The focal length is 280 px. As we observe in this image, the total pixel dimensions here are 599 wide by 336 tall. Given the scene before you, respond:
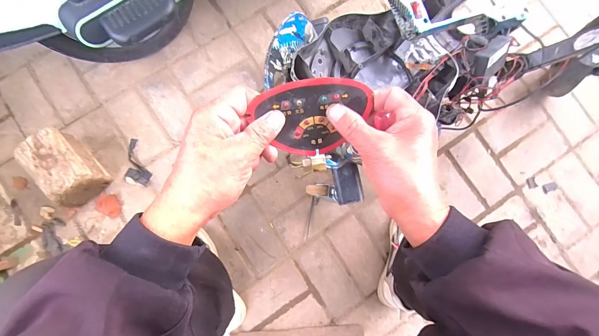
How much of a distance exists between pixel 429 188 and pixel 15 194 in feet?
3.22

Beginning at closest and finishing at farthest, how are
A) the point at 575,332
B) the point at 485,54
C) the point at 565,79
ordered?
the point at 575,332 → the point at 485,54 → the point at 565,79

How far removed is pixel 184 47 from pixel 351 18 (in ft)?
1.63

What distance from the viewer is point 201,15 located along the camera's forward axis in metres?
0.80

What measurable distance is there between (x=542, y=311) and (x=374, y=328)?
60.2cm

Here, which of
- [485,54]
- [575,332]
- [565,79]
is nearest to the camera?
[575,332]

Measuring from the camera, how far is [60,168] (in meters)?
0.60

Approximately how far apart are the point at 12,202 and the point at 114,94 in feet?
1.24

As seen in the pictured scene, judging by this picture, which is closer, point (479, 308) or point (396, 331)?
point (479, 308)

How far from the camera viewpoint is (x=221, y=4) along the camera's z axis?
802mm

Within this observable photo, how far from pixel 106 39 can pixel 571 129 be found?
1.19 m

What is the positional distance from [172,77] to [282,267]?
59.0cm

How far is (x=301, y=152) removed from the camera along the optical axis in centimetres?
29.4

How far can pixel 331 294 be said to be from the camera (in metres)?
0.72

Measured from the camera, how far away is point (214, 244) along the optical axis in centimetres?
72.0

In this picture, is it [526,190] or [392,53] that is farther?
[526,190]

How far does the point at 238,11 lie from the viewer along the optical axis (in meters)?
0.80

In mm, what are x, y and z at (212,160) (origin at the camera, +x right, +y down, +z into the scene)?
(-72, -6, 233)

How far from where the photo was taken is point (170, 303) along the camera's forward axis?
0.23m

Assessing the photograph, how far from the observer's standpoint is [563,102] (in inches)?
32.15

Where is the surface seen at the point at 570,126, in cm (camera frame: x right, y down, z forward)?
(77.7, -11.9, 80.8)

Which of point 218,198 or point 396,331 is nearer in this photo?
point 218,198

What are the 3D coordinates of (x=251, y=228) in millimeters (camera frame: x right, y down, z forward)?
(-124, 157, 729)
